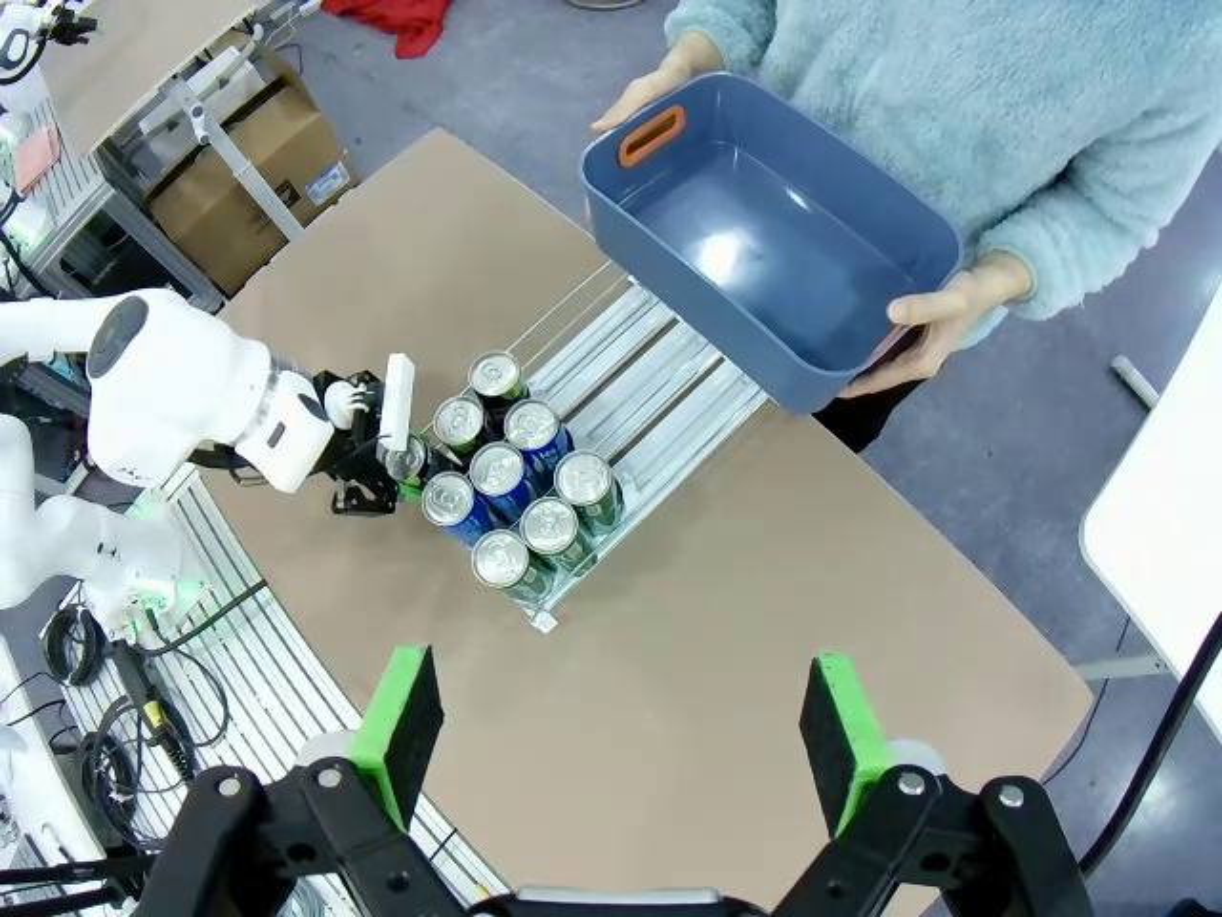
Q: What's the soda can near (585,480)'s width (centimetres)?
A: ~4.6 cm
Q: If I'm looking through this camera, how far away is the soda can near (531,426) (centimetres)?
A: ~63.3 cm
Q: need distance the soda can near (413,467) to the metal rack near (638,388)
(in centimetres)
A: ~27.5 cm
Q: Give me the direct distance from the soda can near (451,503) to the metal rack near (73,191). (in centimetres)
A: ~160.4 cm
